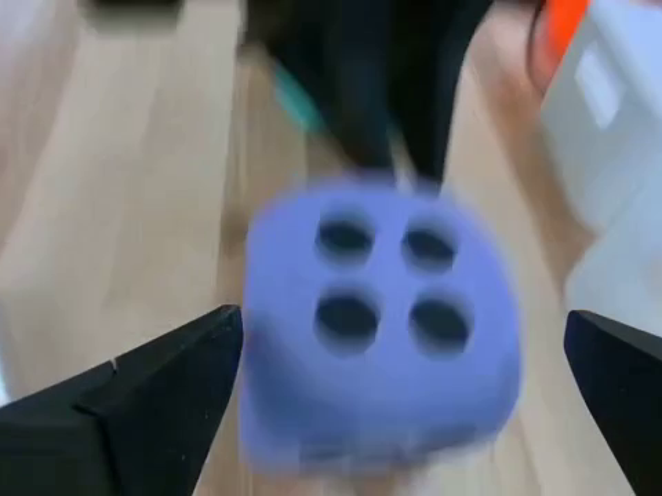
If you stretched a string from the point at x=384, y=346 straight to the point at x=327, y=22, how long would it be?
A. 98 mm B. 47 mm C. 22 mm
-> A
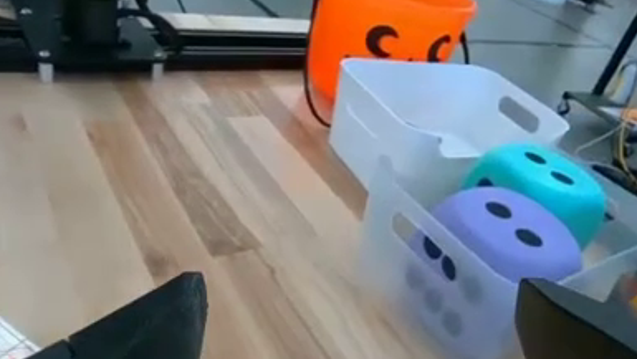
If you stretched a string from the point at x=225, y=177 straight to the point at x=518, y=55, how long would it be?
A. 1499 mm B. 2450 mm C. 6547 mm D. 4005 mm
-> D
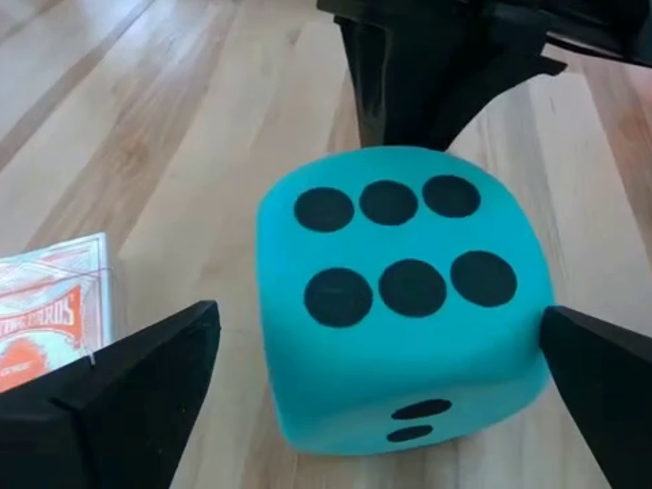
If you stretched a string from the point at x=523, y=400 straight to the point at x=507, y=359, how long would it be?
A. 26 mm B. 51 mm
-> A
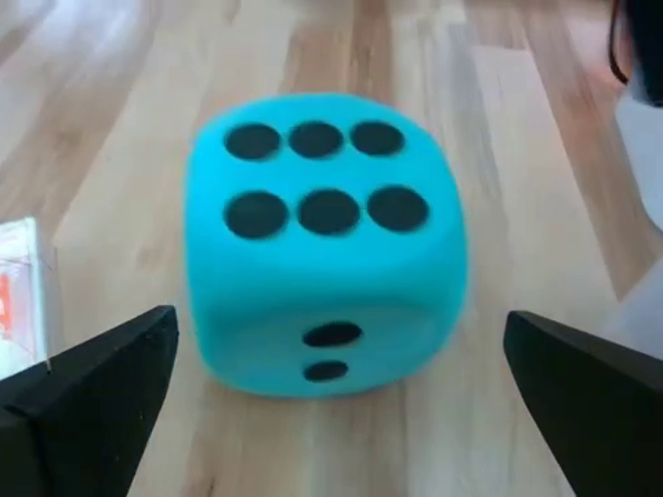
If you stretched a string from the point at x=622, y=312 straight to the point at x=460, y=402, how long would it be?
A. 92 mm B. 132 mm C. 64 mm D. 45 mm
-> A
